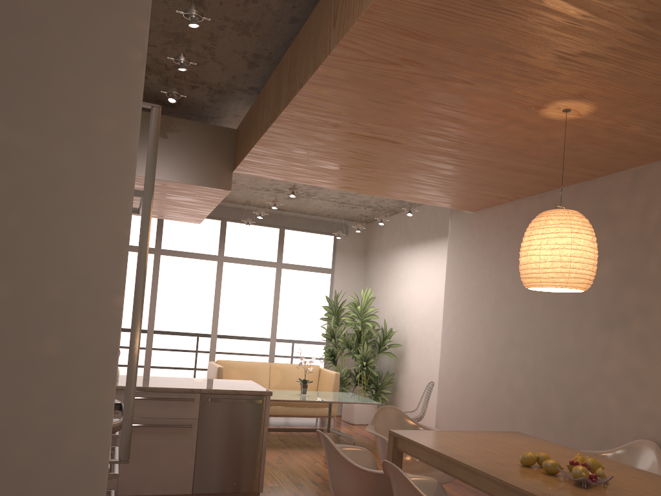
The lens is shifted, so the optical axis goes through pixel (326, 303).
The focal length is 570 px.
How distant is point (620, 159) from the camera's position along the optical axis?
403 cm

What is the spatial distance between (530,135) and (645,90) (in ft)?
2.74

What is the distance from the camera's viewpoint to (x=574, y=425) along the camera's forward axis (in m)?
4.51

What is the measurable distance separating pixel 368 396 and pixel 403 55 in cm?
661

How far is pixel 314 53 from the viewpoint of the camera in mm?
3069

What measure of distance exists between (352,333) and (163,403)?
482 centimetres

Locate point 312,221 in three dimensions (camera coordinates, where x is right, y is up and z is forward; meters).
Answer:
(-0.25, 1.45, 10.09)

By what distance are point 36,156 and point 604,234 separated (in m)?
4.37

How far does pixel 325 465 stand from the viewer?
5.98 m

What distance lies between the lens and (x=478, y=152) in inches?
162

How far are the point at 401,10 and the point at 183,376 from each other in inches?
309

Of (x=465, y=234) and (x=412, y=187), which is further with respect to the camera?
(x=465, y=234)

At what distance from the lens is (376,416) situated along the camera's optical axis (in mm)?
4432

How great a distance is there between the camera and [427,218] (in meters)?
8.47

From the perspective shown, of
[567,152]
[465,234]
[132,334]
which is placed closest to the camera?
[132,334]

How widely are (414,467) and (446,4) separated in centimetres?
325

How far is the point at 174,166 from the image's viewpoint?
5.04 metres

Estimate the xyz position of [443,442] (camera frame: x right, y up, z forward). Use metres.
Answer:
(0.71, -0.84, 3.46)

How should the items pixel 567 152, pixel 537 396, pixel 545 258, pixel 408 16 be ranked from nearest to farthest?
1. pixel 408 16
2. pixel 545 258
3. pixel 567 152
4. pixel 537 396

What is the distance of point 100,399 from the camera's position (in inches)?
35.5

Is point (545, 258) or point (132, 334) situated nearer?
point (132, 334)

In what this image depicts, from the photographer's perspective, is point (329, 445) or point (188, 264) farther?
point (188, 264)

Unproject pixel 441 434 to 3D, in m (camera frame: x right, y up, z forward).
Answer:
(0.75, -0.85, 3.70)
